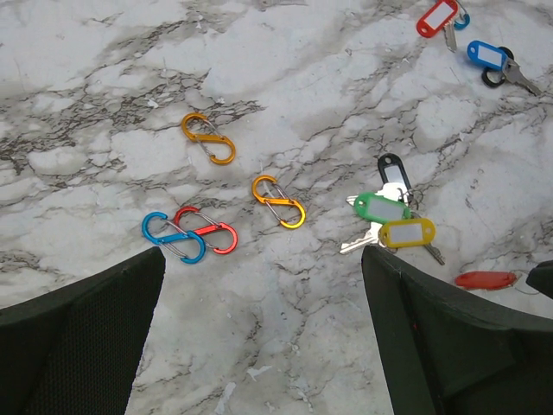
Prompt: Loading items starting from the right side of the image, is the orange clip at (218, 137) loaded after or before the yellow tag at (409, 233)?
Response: after

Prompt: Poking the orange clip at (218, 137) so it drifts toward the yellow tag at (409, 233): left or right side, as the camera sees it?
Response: left

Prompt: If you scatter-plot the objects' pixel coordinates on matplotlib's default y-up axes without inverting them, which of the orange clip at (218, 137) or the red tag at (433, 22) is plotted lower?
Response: the red tag

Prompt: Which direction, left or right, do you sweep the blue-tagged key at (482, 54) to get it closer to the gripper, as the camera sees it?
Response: left

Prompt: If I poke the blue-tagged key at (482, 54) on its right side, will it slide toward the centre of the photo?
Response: yes

